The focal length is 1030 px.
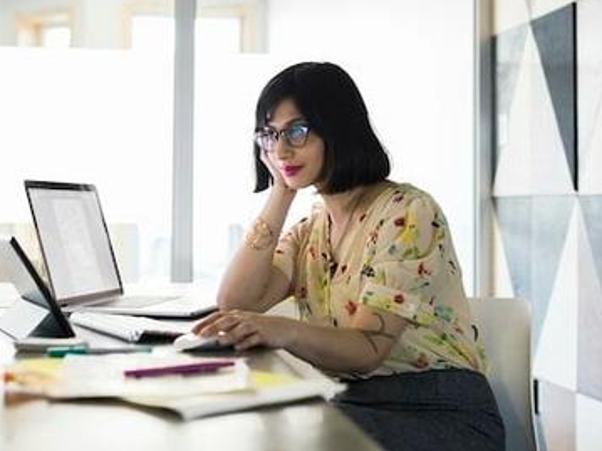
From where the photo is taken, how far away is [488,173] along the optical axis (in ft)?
12.8

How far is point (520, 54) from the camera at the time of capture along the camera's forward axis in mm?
3607

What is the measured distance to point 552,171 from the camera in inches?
131

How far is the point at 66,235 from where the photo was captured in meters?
2.15

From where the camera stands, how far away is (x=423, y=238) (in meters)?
1.83

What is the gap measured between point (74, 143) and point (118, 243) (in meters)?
0.41

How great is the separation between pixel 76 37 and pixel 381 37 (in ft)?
3.83

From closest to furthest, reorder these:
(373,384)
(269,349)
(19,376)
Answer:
(19,376) < (269,349) < (373,384)

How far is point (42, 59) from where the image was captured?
392 cm

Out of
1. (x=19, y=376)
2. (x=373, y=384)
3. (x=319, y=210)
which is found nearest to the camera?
(x=19, y=376)

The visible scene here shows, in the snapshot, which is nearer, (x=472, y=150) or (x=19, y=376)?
(x=19, y=376)

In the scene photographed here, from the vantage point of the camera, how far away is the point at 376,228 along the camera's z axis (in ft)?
6.12

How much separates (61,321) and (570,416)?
79.9 inches

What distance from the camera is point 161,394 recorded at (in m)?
1.07

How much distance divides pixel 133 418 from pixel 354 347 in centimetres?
71

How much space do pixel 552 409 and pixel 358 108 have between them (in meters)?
1.69

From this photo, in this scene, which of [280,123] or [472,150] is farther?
[472,150]

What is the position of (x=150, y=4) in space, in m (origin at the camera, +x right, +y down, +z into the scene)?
(-0.58, -0.85, 3.97)

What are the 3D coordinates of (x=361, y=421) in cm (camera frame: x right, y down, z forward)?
(9, 30, 160)

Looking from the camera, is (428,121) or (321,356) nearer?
(321,356)

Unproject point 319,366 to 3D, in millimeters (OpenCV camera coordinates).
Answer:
(30, 226, 1660)

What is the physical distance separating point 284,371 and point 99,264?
3.69 feet

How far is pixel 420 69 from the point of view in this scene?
4.01 meters
